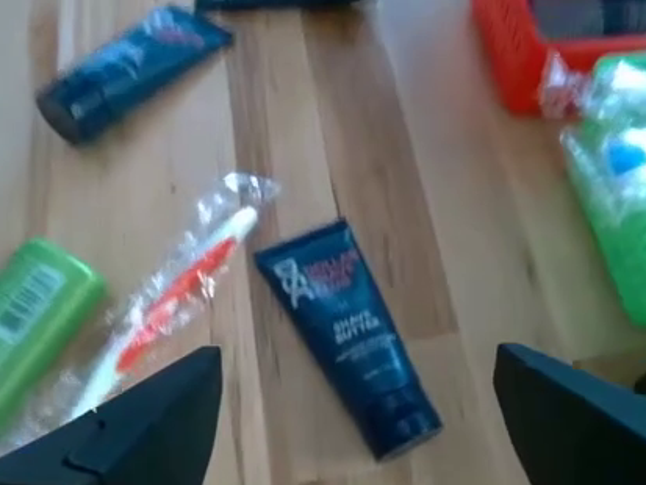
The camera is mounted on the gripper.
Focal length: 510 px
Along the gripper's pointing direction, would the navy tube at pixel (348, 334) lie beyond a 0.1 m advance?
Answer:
no
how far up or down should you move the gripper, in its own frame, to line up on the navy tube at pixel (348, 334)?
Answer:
down by 0.034 m
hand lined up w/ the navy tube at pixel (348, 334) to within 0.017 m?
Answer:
no
